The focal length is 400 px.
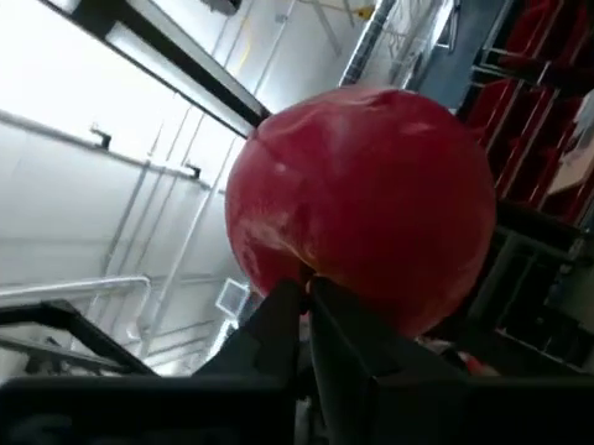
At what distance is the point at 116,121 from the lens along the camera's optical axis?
2.32 m

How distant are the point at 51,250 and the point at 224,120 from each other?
1.34 metres

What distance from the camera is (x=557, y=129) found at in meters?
3.95

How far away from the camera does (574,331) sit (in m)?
3.09

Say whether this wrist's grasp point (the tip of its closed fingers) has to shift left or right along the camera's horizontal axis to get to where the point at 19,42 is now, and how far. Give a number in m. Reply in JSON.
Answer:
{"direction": "left", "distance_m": 1.263}

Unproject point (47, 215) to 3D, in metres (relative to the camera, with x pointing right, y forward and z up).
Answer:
(-1.444, 2.182, 0.039)

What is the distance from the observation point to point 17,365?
241.0cm

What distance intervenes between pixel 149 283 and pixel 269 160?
3.27 meters

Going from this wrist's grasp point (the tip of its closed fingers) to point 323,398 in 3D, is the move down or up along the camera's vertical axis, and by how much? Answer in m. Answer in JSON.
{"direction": "down", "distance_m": 0.019}

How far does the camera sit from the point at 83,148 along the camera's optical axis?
2.22 m

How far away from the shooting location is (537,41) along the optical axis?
4.10m

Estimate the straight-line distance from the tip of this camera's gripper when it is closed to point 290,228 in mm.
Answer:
18

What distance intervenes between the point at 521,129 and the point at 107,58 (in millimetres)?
3830

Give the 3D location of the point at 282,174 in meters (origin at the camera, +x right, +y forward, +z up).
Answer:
(-0.004, 0.112, 0.013)

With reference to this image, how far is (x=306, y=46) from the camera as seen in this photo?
12.171 feet

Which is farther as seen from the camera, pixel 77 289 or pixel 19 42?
pixel 77 289

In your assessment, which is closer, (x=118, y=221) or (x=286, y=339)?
(x=286, y=339)

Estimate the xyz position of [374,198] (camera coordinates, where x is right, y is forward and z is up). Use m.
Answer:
(0.019, 0.104, 0.006)

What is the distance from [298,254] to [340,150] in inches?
1.19

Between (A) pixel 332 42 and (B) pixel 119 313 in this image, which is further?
(A) pixel 332 42

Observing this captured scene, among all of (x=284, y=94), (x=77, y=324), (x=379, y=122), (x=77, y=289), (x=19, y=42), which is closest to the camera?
(x=379, y=122)

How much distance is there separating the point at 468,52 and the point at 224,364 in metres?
5.38

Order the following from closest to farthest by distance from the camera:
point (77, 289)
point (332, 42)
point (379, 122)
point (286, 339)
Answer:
1. point (286, 339)
2. point (379, 122)
3. point (77, 289)
4. point (332, 42)

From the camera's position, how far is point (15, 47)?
5.557 feet

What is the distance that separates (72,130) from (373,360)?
2.40m

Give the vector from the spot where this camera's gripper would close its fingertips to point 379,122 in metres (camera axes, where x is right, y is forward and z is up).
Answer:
(0.021, 0.001, 0.046)

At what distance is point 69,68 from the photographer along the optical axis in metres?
1.94
